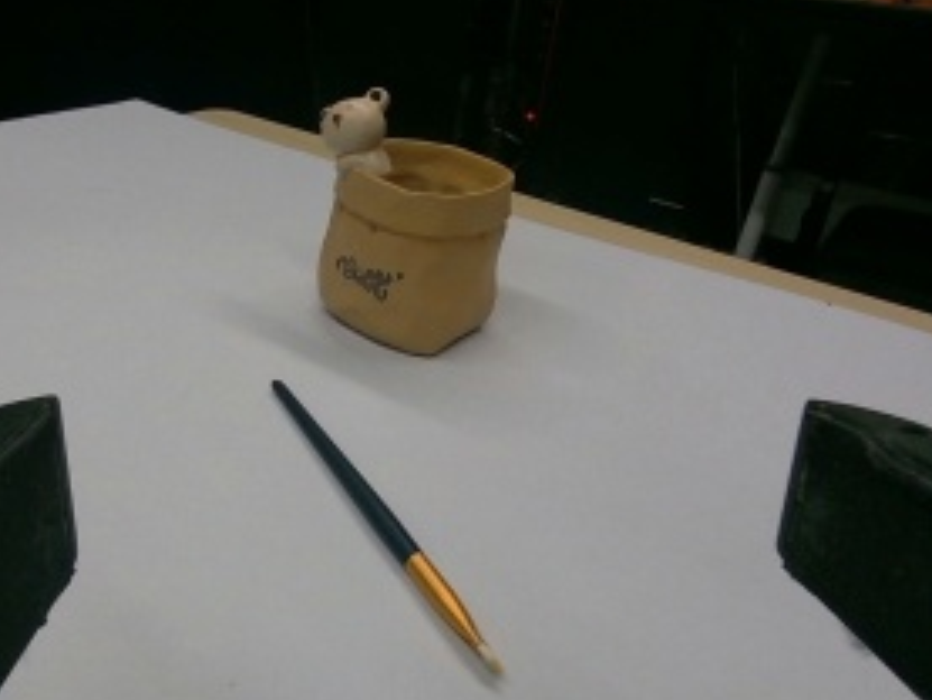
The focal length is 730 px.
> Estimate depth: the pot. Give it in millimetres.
304 mm
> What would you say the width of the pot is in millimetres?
79 mm
